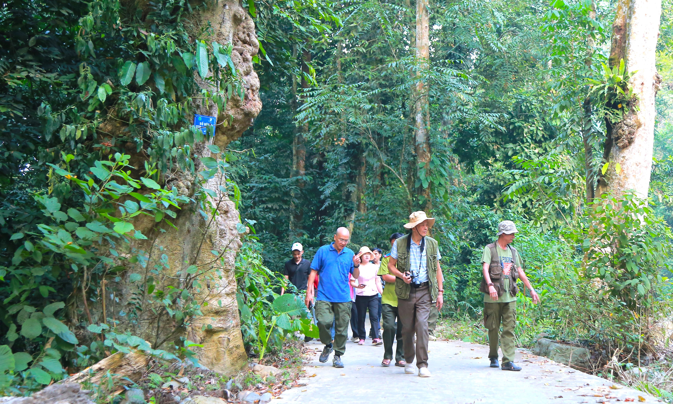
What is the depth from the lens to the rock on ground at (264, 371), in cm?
697.3
